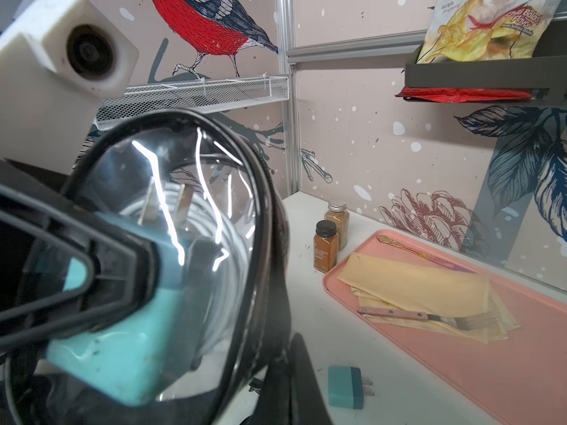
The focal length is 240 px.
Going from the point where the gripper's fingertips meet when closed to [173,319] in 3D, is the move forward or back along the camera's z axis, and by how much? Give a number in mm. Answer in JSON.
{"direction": "back", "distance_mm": 25}

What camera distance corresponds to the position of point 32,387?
79mm

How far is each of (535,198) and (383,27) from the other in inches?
18.28

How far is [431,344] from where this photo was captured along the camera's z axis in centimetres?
38.1

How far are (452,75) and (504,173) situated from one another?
266 millimetres

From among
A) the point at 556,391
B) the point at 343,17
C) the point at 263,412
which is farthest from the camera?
the point at 343,17

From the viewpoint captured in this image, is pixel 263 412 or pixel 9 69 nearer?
pixel 263 412

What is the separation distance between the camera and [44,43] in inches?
3.71

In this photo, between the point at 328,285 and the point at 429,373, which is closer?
the point at 429,373

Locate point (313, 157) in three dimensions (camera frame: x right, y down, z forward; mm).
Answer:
(106, -178, 826)

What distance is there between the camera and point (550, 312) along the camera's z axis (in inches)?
16.00

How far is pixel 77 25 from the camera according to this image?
0.331ft

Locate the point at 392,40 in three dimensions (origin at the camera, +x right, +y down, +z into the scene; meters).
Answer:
(0.234, -0.343, 0.499)

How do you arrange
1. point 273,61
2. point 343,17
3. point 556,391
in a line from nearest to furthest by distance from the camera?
1. point 556,391
2. point 343,17
3. point 273,61

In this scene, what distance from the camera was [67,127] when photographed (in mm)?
116

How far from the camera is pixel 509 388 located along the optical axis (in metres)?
0.323

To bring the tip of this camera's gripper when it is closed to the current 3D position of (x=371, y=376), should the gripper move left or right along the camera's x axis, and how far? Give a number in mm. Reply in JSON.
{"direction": "right", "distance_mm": 128}

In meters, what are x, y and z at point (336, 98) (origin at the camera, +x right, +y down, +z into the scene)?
(0.154, -0.309, 0.685)

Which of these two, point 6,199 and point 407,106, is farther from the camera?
point 407,106

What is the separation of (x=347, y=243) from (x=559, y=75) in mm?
437

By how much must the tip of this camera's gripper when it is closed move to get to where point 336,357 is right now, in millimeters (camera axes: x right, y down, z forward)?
(82, 166, 284)

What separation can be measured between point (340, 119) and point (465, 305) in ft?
1.714

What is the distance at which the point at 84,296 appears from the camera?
0.068 meters

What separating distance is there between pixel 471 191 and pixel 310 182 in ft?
1.572

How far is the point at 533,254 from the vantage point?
1.600 feet

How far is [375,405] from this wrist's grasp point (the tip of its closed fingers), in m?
0.324

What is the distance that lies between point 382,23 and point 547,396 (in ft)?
2.229
